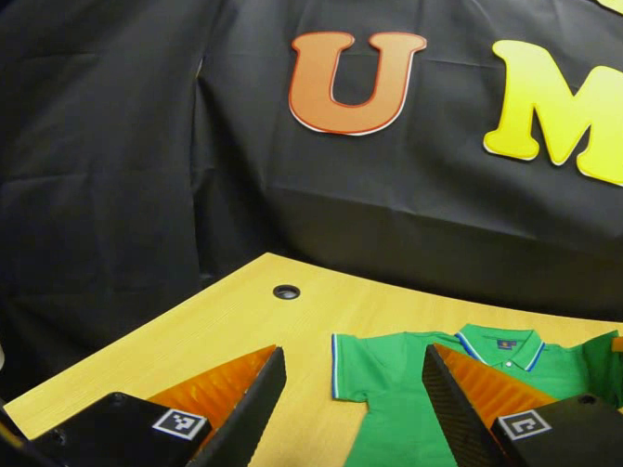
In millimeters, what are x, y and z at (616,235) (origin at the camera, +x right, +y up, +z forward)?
(609, -5, 361)

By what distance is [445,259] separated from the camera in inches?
22.07

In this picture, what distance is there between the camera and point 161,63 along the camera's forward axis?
534 millimetres

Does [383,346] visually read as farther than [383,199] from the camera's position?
No

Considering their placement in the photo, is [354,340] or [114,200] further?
[114,200]

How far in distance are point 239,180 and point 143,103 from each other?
334mm

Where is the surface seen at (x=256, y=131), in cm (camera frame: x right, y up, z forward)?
(-13.4, 26.6, 64.7)

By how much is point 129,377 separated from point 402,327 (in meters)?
0.433

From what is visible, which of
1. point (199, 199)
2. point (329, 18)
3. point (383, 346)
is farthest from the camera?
point (199, 199)

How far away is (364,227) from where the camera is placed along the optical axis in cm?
61.9

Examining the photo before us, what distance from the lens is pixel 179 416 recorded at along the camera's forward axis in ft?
0.236

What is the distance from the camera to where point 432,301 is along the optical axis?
0.544 meters

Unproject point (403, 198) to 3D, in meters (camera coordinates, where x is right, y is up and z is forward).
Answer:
(0.181, 0.080, 0.566)

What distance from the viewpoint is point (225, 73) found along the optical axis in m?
0.619

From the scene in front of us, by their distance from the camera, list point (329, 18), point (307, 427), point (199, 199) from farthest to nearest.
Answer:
point (199, 199)
point (329, 18)
point (307, 427)

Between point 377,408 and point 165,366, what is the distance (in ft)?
0.890

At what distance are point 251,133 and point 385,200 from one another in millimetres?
357

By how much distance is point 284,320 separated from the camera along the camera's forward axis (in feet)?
1.526

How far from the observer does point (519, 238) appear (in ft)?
1.537

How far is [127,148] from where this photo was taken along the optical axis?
0.563 meters

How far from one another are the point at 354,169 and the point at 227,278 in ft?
1.194

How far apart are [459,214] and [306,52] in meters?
0.535
